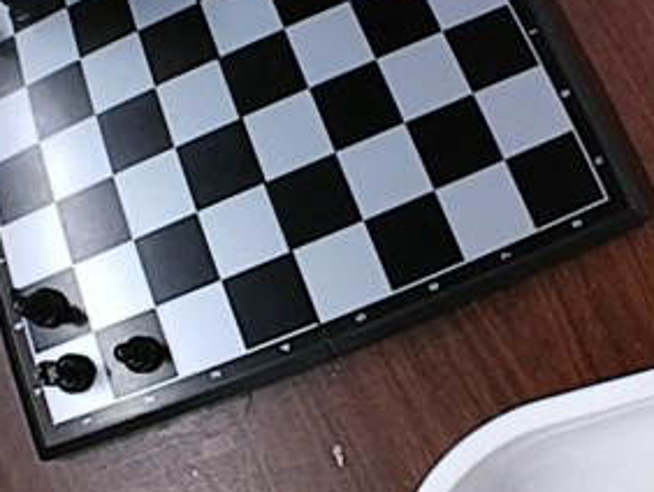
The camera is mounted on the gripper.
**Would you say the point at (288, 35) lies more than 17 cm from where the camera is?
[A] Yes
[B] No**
A

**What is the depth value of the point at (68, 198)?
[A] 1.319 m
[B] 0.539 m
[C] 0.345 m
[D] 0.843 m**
C

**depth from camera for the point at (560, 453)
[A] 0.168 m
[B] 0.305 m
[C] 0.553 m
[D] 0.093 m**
B

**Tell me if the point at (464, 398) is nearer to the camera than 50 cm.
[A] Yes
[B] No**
A

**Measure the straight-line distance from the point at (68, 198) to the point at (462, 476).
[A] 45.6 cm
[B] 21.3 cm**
B

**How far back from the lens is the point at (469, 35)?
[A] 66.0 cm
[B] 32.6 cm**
B

